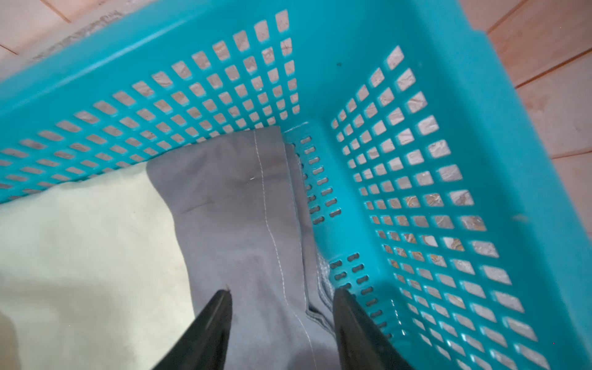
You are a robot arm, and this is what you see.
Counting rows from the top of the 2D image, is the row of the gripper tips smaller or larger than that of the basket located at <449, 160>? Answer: Larger.
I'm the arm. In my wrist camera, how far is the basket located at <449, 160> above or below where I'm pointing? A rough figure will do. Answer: Up by 57 millimetres.
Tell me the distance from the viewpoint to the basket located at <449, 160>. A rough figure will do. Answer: 86 millimetres.
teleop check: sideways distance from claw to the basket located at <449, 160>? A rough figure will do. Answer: Right by 66 millimetres.
